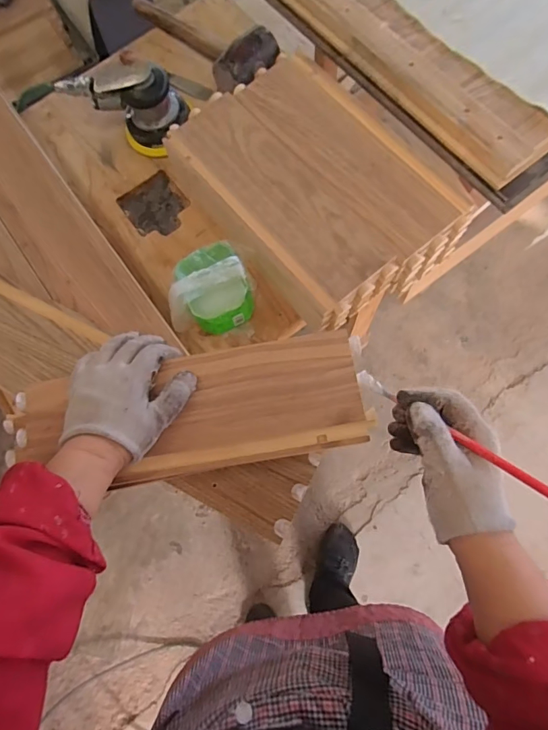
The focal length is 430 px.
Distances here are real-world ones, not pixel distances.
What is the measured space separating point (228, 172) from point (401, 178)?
0.223m

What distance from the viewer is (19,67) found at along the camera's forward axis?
5.033 ft

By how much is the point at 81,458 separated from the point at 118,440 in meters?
0.033

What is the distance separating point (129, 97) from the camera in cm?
64.8

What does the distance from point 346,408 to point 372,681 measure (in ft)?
0.753

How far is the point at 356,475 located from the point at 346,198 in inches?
37.22

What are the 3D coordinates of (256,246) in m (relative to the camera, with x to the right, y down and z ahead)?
(-0.023, -0.155, 0.573)

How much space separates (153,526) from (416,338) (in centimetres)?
102.4

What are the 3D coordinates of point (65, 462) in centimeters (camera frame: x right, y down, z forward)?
(-17.5, 8.2, 36.1)

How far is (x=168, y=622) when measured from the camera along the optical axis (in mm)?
1227

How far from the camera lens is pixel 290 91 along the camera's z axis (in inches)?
24.07

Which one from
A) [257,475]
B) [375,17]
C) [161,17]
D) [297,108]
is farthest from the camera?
[161,17]

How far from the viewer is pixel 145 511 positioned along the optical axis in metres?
1.326

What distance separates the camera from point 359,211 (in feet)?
1.817

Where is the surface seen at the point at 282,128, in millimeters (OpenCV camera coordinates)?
(12, -318, 591)

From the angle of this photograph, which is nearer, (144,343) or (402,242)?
(144,343)

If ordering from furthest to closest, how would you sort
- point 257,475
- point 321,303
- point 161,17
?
point 161,17, point 321,303, point 257,475

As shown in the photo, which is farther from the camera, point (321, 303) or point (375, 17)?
point (375, 17)

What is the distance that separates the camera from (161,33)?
2.506 ft

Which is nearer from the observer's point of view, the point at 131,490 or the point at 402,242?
the point at 402,242

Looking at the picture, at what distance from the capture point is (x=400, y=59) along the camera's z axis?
649 millimetres

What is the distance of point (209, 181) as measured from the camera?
57.3 centimetres

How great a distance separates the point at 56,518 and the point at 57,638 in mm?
76
